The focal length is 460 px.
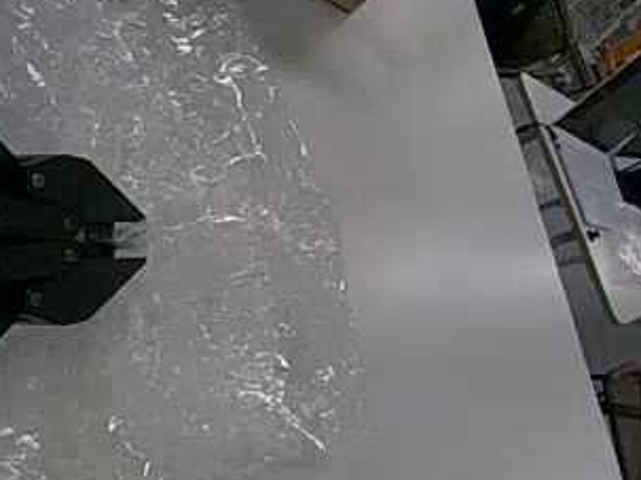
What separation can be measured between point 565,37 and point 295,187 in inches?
55.29

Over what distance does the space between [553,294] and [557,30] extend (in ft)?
3.859

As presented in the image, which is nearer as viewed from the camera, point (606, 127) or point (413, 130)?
point (413, 130)

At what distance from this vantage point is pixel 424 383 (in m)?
0.293

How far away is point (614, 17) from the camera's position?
14.355 feet

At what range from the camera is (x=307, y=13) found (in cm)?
34.6

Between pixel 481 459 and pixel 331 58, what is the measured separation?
1.003ft

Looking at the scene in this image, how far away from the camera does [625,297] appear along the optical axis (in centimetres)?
97.5

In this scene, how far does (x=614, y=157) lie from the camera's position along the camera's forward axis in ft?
4.168

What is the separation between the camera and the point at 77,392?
6.93 inches

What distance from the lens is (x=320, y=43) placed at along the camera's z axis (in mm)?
344

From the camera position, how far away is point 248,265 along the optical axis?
235 mm

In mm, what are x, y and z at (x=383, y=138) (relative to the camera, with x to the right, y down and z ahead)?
(49, -79, 356)

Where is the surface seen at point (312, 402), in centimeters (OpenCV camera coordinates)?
(-0.4, 8.2, 23.2)

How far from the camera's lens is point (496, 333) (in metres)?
0.370

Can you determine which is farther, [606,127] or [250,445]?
[606,127]

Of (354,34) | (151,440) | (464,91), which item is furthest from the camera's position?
(464,91)

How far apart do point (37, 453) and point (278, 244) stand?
0.445 ft

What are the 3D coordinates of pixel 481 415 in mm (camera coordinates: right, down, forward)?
(113, 124, 321)

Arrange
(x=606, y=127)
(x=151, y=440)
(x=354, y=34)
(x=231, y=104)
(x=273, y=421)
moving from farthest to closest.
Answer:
(x=606, y=127) → (x=354, y=34) → (x=231, y=104) → (x=273, y=421) → (x=151, y=440)

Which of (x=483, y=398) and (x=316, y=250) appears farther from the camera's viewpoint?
(x=483, y=398)

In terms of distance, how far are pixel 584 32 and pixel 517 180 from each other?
5166 millimetres

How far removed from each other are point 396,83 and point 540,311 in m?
0.253
